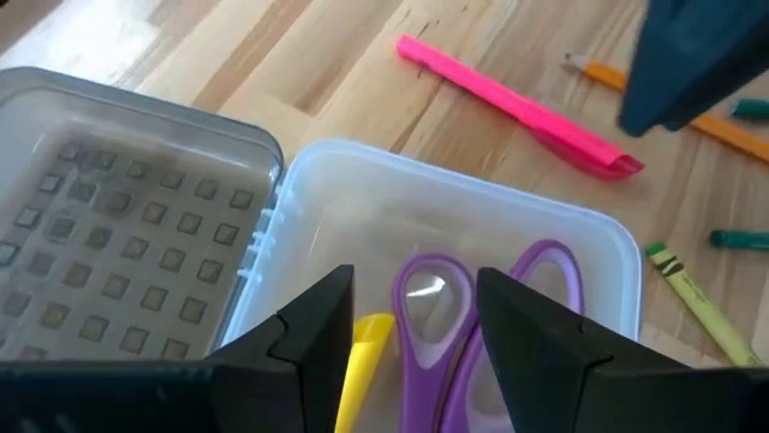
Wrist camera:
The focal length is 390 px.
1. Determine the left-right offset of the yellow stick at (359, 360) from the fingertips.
0.8 in to the left.
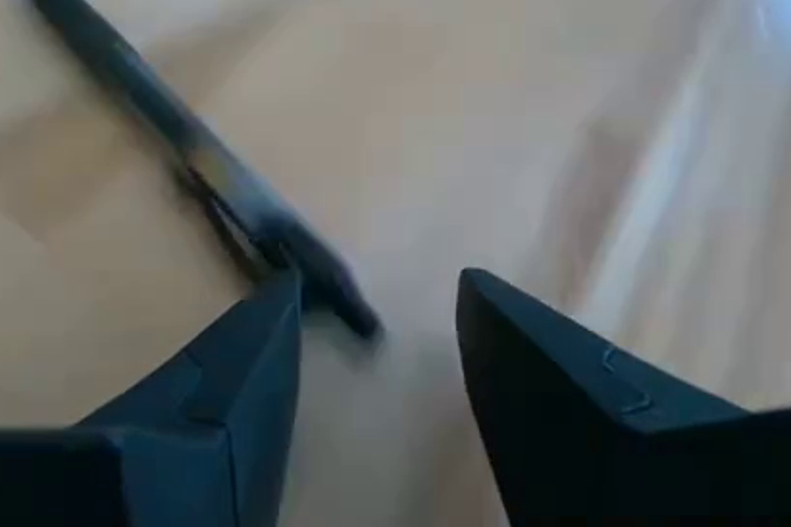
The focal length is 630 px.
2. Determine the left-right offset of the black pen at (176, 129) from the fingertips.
1.7 in to the left.
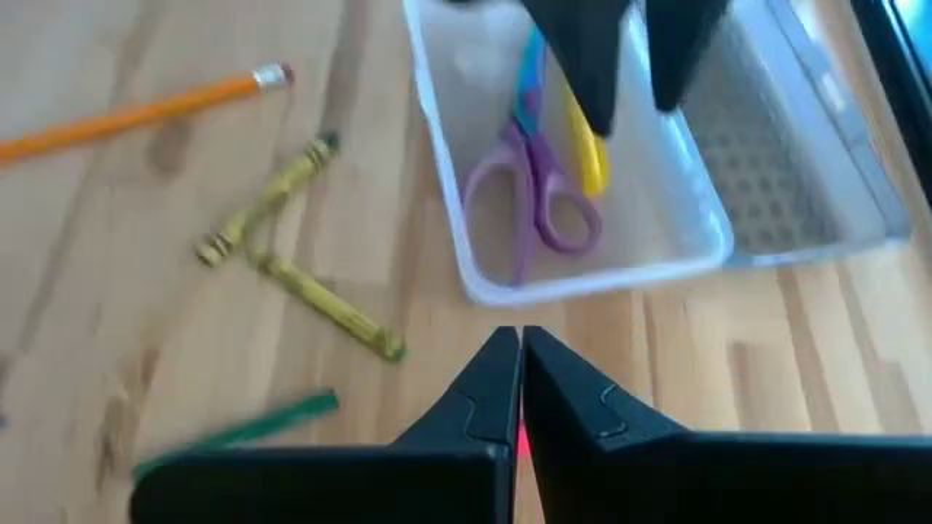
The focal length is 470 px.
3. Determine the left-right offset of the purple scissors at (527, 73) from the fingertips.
0.8 in to the right.
